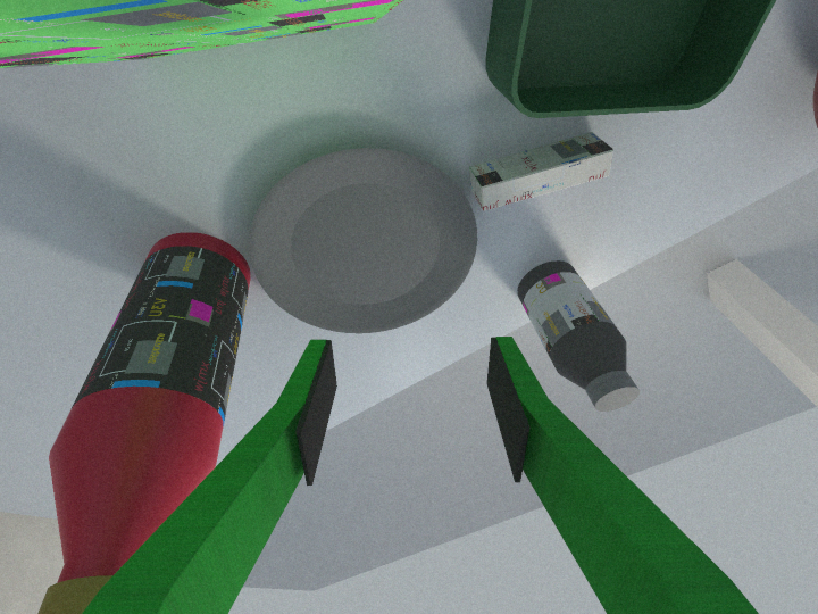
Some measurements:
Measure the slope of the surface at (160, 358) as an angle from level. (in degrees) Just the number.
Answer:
90
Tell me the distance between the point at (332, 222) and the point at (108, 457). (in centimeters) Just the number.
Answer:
17
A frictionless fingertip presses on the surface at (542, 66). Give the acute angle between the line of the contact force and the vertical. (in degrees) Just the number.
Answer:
0
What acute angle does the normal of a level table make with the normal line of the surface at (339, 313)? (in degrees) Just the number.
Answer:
20
